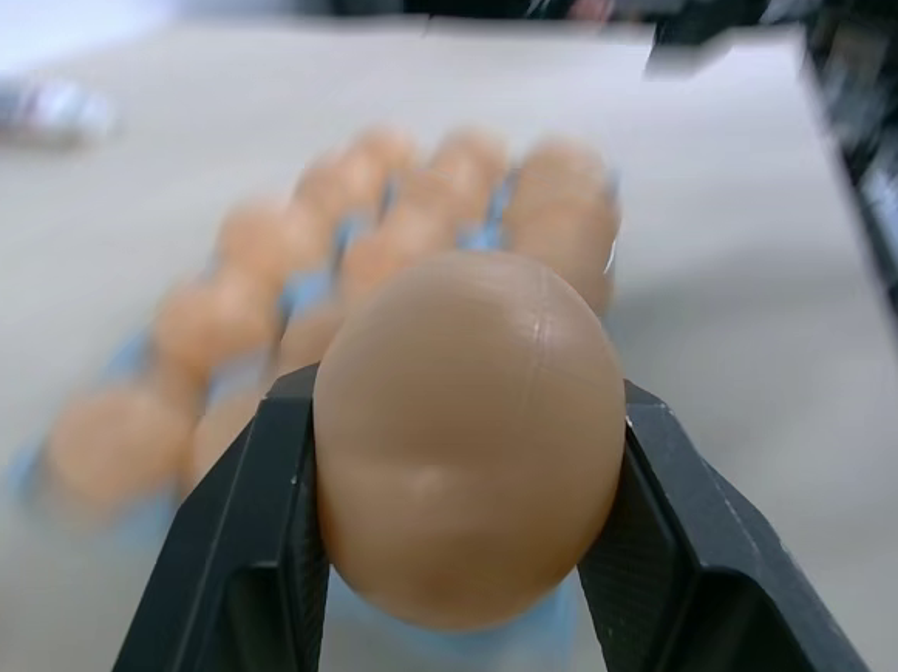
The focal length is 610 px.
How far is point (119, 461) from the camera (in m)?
0.151
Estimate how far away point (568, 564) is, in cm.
7.0
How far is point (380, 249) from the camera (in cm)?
22.8
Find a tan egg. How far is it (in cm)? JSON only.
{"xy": [470, 411], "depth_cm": 6.6}
